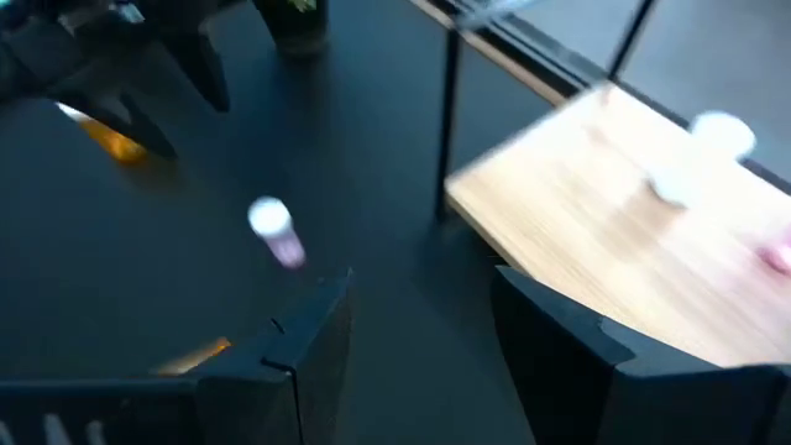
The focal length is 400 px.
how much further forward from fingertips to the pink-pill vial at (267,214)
16.8 cm
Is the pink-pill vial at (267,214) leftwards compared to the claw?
yep
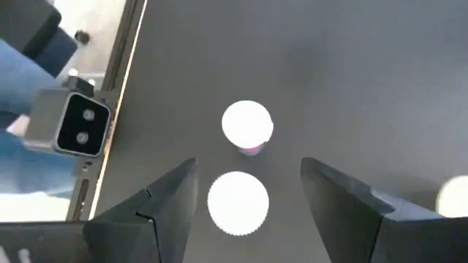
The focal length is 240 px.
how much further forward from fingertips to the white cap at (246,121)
3.5 cm
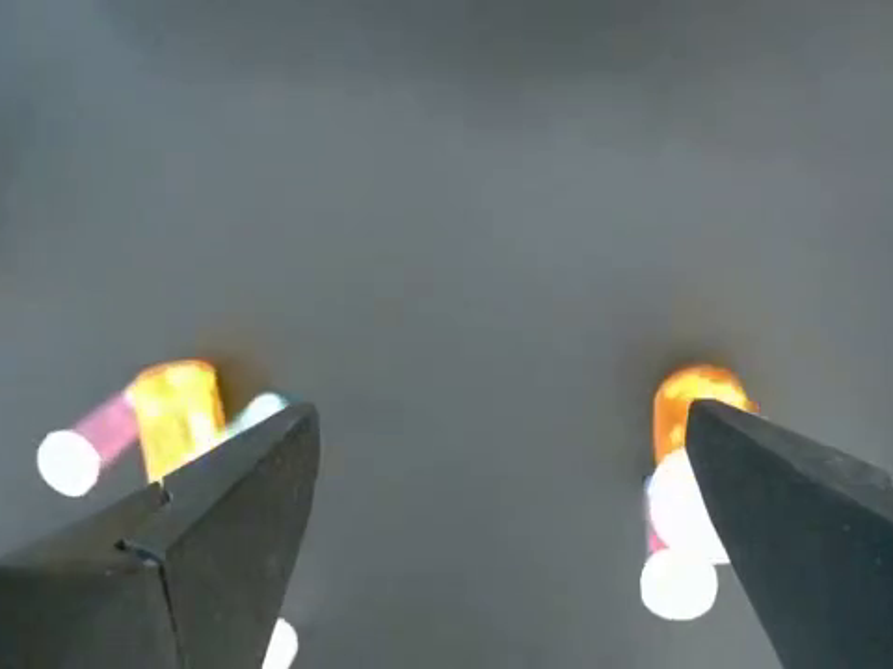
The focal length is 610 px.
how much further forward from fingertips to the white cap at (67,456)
14.8 cm
